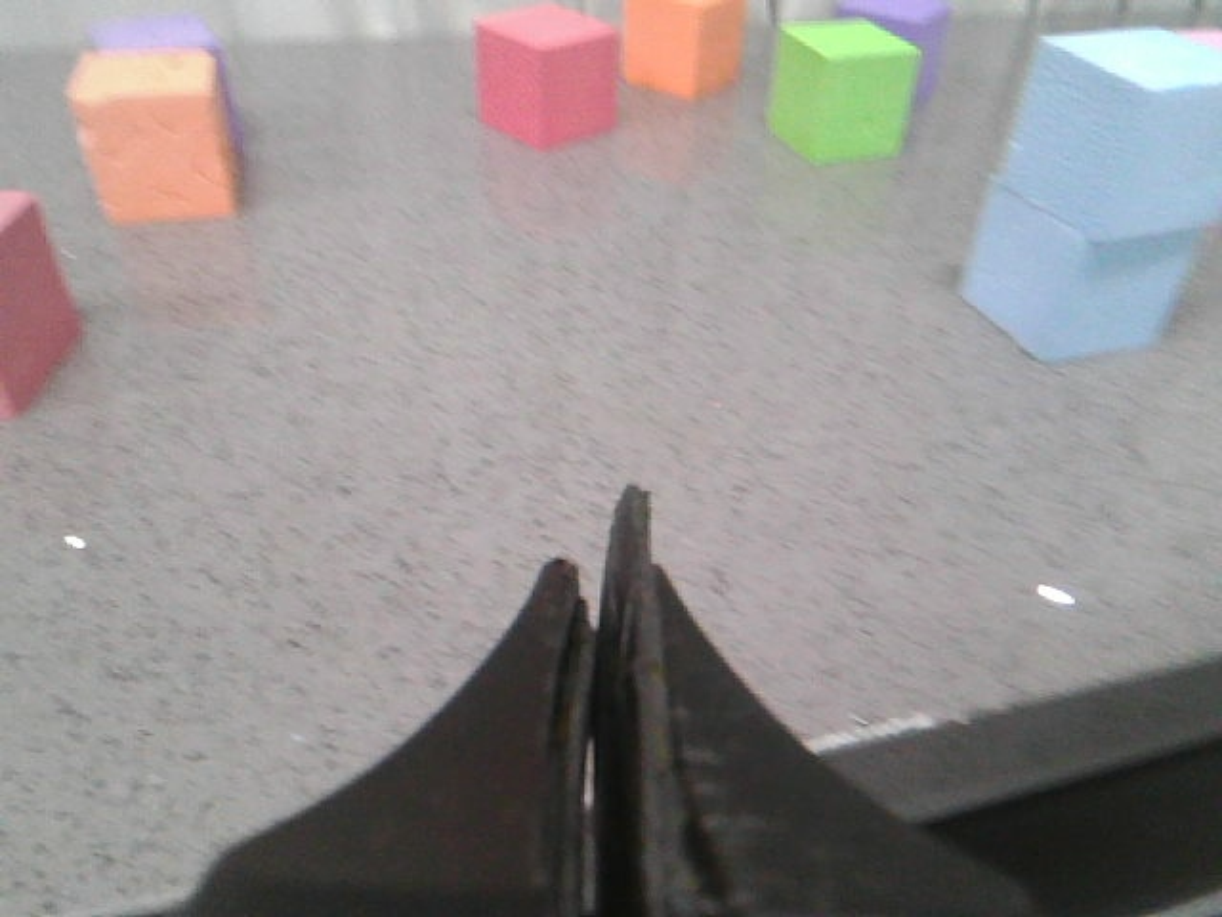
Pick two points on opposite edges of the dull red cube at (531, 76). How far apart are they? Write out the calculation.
Physical span: about 8.3 cm
Edges: (478, 76), (615, 76)
Span in pixels = 615 - 478 = 137 px
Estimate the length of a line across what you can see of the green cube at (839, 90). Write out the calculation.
Physical span: about 8.1 cm
Edges: (774, 82), (910, 99)
Span in pixels = sqrt((910 - 774)^2 + (99 - 82)^2) = 137 px
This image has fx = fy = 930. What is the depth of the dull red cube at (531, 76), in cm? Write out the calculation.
Depth = focal length * physical span / span in pixels = 930 * 8.3 / 137 = 56.3 cm
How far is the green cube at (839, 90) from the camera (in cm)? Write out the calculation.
Depth = focal length * physical span / span in pixels = 930 * 8.1 / 137 = 55.0 cm
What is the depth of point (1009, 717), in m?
0.27
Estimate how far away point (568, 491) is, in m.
0.32
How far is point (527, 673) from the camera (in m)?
0.09
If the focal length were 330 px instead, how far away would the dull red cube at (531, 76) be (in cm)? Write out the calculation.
Depth = focal length * physical span / span in pixels = 330 * 8.3 / 137 = 20.0 cm
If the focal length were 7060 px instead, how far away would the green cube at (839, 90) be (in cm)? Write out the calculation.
Depth = focal length * physical span / span in pixels = 7060 * 8.1 / 137 = 417.4 cm
